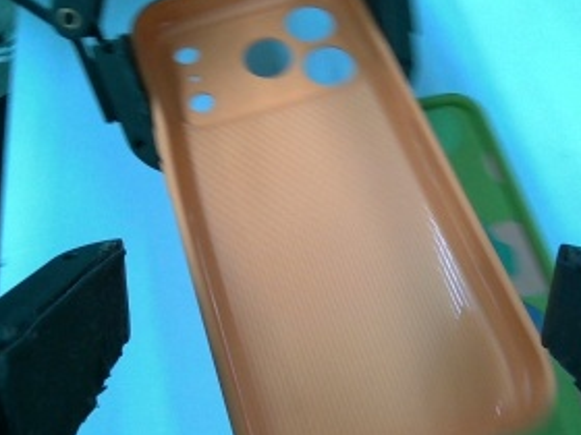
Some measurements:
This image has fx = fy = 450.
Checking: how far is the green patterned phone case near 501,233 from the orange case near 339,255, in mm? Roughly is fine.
90 millimetres
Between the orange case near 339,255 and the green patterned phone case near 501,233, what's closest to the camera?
the orange case
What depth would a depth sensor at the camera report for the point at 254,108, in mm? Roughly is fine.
146 millimetres
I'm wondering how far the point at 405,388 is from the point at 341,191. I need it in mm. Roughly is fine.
57 millimetres
